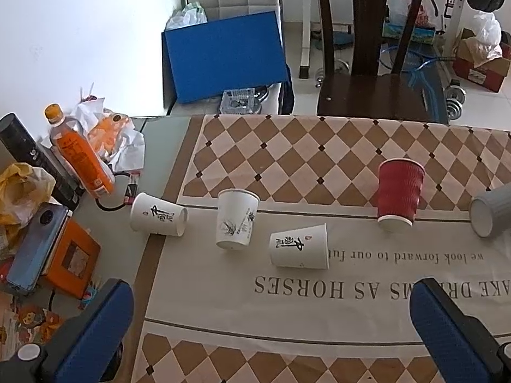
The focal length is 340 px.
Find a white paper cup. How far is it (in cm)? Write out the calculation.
Position in the image: (299, 245)
Opposite edges: (269, 249), (327, 246)
Apparent size = √((327 − 269)² + (249 − 246)²) = 58 px
True size ≈ 9.2 cm
Depth = focal length × true size ÷ apparent size = 340 × 9.2 ÷ 58 = 53.9 cm
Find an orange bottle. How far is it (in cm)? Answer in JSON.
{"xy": [80, 154], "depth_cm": 55.9}
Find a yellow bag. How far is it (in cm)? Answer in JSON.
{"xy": [9, 202], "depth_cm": 46.0}
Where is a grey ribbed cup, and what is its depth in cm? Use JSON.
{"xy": [499, 209], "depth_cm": 49.1}
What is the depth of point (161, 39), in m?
1.14
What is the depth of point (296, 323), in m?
0.49
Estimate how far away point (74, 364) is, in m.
0.07
